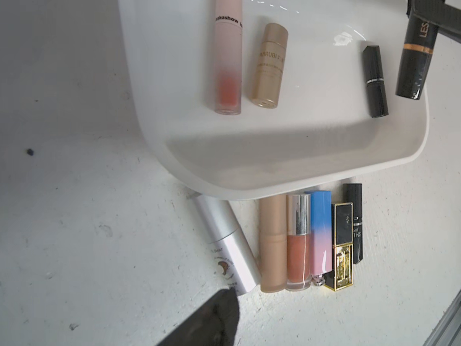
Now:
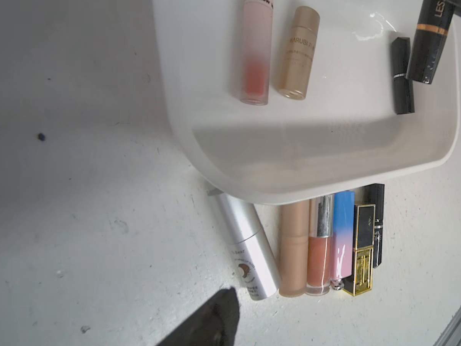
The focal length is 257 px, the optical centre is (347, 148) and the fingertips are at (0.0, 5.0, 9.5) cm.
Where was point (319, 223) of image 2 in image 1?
[297, 222]
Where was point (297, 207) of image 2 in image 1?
[275, 207]
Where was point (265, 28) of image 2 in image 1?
[235, 44]
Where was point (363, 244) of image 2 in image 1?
[342, 241]
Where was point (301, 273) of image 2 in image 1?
[281, 270]
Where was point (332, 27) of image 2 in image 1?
[303, 41]
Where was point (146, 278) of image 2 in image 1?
[130, 278]
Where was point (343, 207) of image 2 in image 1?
[320, 206]
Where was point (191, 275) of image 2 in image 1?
[173, 275]
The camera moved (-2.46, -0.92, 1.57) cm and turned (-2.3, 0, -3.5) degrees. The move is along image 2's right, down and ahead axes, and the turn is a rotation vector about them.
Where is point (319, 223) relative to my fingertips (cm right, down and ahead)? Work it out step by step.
Match in image 1: (297, 222)
Lens distortion: small
With the camera's turn undone = (297, 222) rotated by (2.3, 0, 3.5) degrees = (293, 208)
Shift in x = 293 - 319 = -26 px
Pixels from centre = 293 - 347 = -54 px
Depth = (focal length * move right - pixels from centre * move ahead) / shift = (257 * (-2.46) - (-54) * 1.57) / (-26) = (-632.22 - (-84.78)) / (-26) = -547.44 / (-26) = 21.1 cm
Right of the camera ≈ -2.3 cm
Down from the camera ≈ 5.8 cm
From the fingertips = (right, down, depth) - fingertips = (-2.3, 5.8, 21.1) - (0.0, 5.0, 9.5) = (-2.3, 0.8, 11.6) cm
Between the fingers? no
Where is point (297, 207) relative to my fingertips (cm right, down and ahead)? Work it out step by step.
Match in image 1: (275, 207)
Lens distortion: small
With the camera's turn undone = (275, 207) rotated by (2.3, 0, 3.5) degrees = (272, 192)
Shift in x = 272 - 297 = -25 px
Pixels from centre = 272 - 347 = -75 px
Depth = (focal length * move right - pixels from centre * move ahead) / shift = (257 * (-2.46) - (-75) * 1.57) / (-25) = (-632.22 - (-117.75)) / (-25) = -514.47 / (-25) = 20.6 cm
Right of the camera ≈ -4.0 cm
Down from the camera ≈ 4.4 cm
From the fingertips = (right, down, depth) - fingertips = (-4.0, 4.4, 20.6) - (0.0, 5.0, 9.5) = (-4.0, -0.6, 11.1) cm
Between the fingers? no
